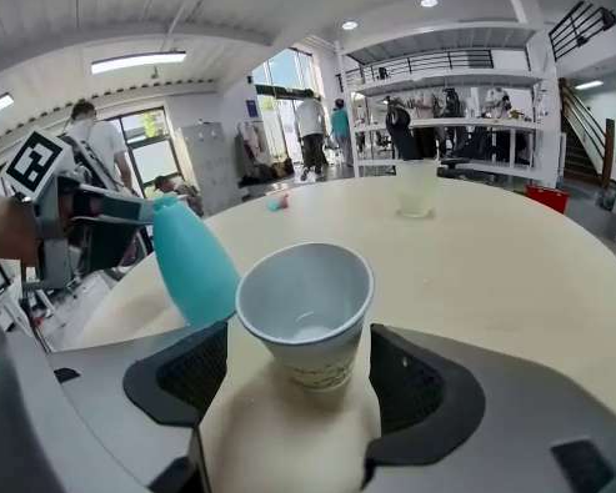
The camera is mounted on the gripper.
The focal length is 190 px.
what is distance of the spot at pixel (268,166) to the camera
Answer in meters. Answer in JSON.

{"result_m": 4.430}

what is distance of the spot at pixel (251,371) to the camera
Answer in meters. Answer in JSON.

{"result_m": 0.136}

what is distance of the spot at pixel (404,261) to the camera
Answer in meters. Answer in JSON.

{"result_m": 0.233}

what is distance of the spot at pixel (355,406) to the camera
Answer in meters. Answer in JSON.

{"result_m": 0.105}

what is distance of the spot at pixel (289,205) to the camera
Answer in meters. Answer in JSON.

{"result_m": 0.540}

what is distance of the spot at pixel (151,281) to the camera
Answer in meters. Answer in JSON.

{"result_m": 0.286}

